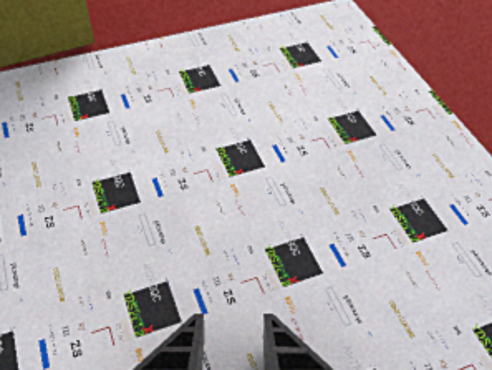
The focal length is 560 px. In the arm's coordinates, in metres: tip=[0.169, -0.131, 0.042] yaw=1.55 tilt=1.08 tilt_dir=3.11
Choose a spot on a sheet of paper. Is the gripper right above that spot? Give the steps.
Sheet of paper: pixel (166, 214)
Where the gripper would land if it went straight down: (233, 333)
Gap right in the picture ~ -0.025 m
Gap up in the picture ~ 0.045 m
Picture right, in the arm's axes = (cos(yaw), sin(yaw)) = (cos(1.55), sin(1.55)) = (0.021, 1.000)
Picture up, in the arm's axes = (-sin(yaw), cos(yaw)) = (-1.000, 0.021)
Move = gap right * picture right + gap up * picture up = -0.025 * (0.021, 1.000) + 0.045 * (-1.000, 0.021) = (-0.046, -0.024) m
Target = tip + move = (0.169, -0.131) + (-0.046, -0.024) = (0.123, -0.155) m
Length of the move = sqrt((-0.046)**2 + (-0.024)**2) = 0.052 m
Lined up (within 0.02 m)? 0.052 >= 0.02, so no
